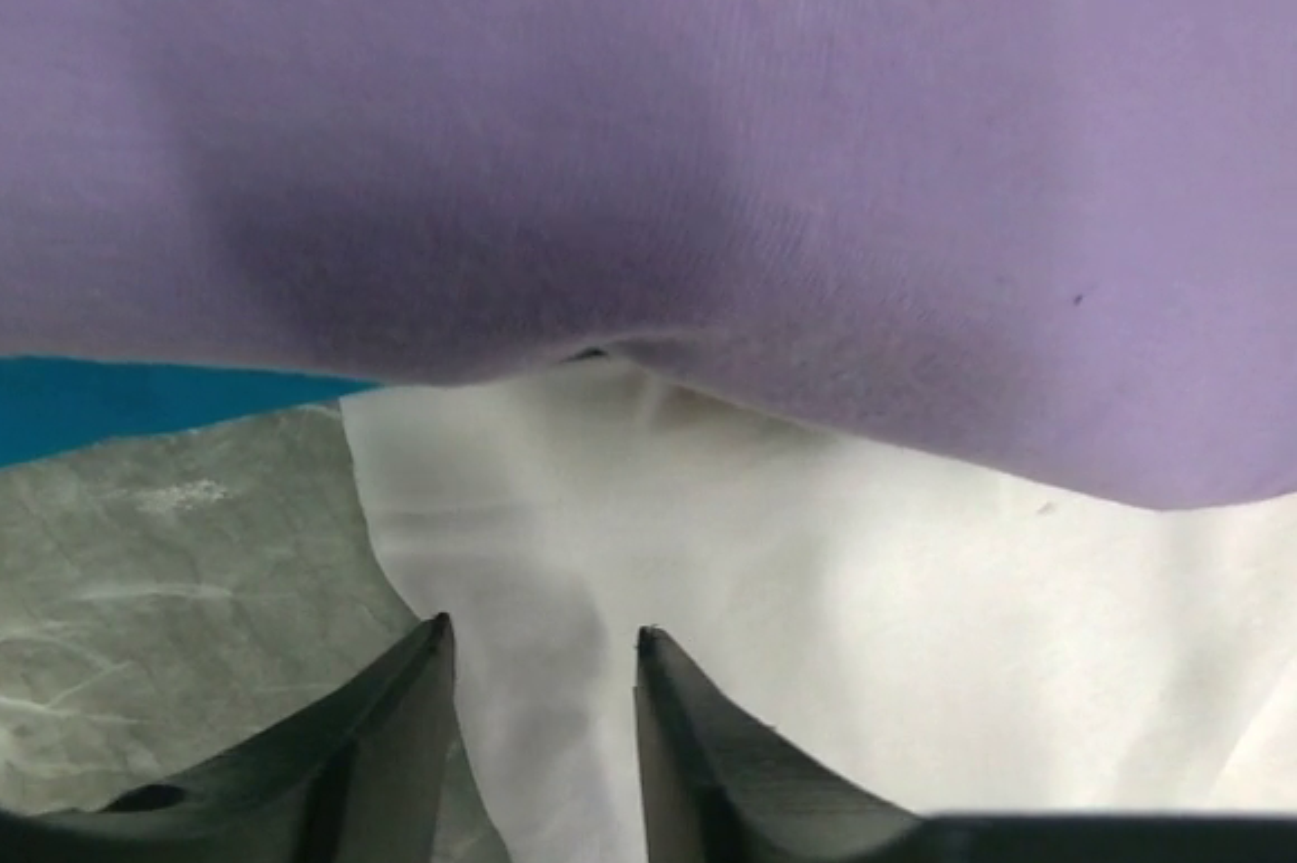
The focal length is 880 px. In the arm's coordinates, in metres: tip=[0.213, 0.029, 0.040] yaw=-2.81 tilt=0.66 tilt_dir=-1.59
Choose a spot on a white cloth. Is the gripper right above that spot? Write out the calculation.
White cloth: pixel (971, 636)
Where the gripper would land: (510, 585)
Error right in the picture ≈ 0.110 m
Error up in the picture ≈ -0.020 m
Picture right, in the arm's axes = (cos(yaw), sin(yaw)) = (cos(-2.81), sin(-2.81)) = (-0.946, -0.326)
Picture up, in the arm's axes = (-sin(yaw), cos(yaw)) = (0.326, -0.946)
Move = error right × picture right + error up × picture up = 0.110 × (-0.946, -0.326) + (-0.020) × (0.326, -0.946) = (-0.111, -0.017) m
New position = tip + move = (0.213, 0.029) + (-0.111, -0.017) = (0.102, 0.012) m
Distance to move = √((-0.111)² + (-0.017)²) = 0.112 m
Lined up (within 0.02 m)? 0.112 ≥ 0.02, so no
